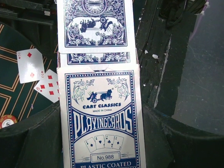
For the blue-backed card at pixel (93, 21) versus the spot at (41, 46), closer to the camera is the blue-backed card at pixel (93, 21).
The distance between the camera and the card box at pixel (102, 125) comes out to 11 centimetres.
The spot at (102, 115) lies at roughly 12 centimetres from the camera.
Weighing the spot at (107, 58) against the spot at (204, 54) for camera distance, the nearer is the spot at (107, 58).
The camera sees the spot at (141, 127) at a depth of 12 centimetres.
The estimated distance from the spot at (107, 58) to the blue-backed card at pixel (93, 21) is 3 centimetres.
